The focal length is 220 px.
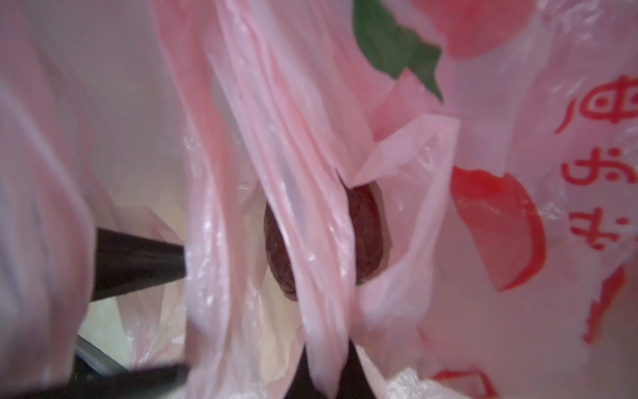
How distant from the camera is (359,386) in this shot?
0.059 meters

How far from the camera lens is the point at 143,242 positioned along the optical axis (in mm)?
84

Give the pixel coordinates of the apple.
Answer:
[369,235]
